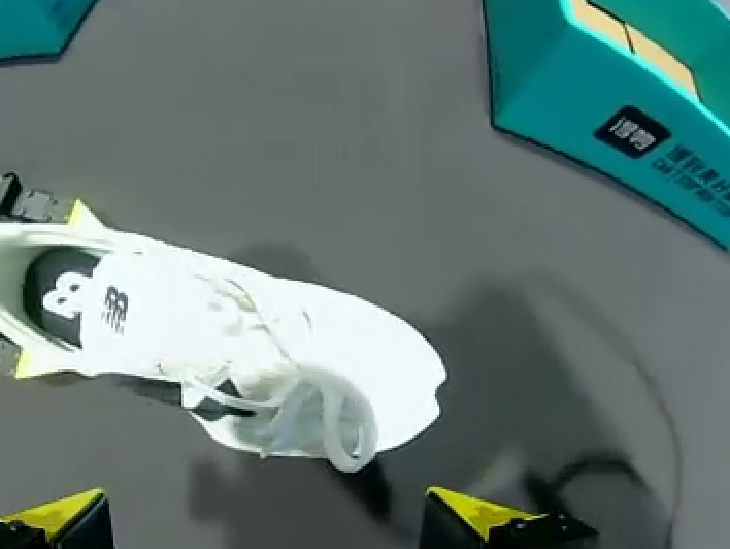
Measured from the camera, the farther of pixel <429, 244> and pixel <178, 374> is pixel <429, 244>.
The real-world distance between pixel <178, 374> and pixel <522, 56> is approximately 332 millimetres.
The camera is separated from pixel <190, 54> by 334 millimetres.
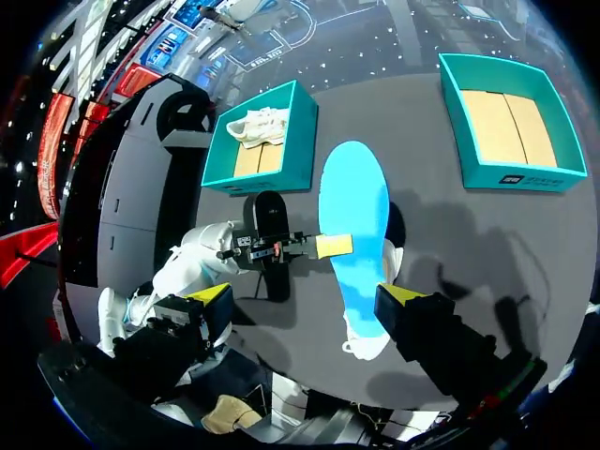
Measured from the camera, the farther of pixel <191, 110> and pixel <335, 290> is pixel <191, 110>.
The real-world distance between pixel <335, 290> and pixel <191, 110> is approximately 2973 millimetres.
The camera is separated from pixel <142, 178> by 1765 millimetres.
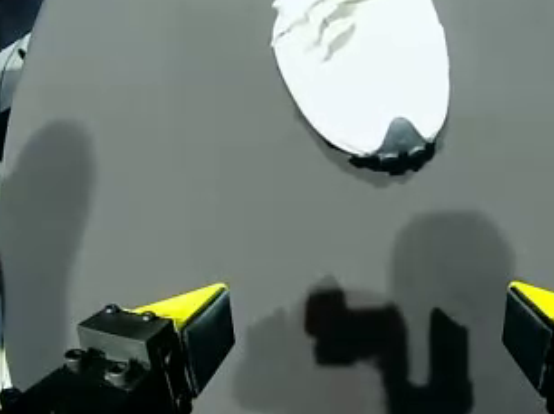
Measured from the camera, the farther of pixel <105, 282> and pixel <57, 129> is pixel <57, 129>.
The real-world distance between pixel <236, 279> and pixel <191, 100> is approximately 137 millimetres.
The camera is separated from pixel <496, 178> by 208 millimetres.
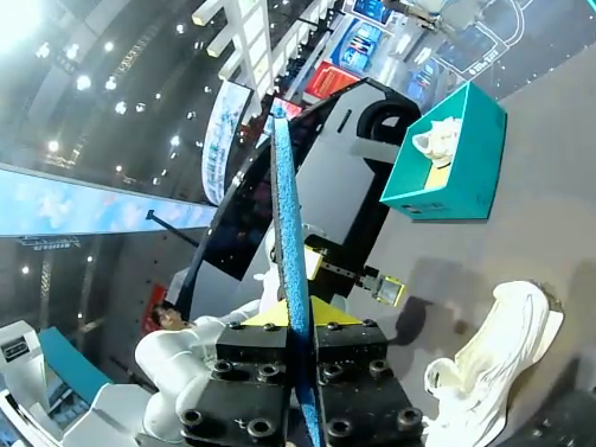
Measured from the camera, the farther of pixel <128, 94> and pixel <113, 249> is pixel <113, 249>.
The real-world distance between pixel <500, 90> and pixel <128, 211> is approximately 7421 millimetres.
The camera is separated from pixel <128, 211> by 5149 millimetres.
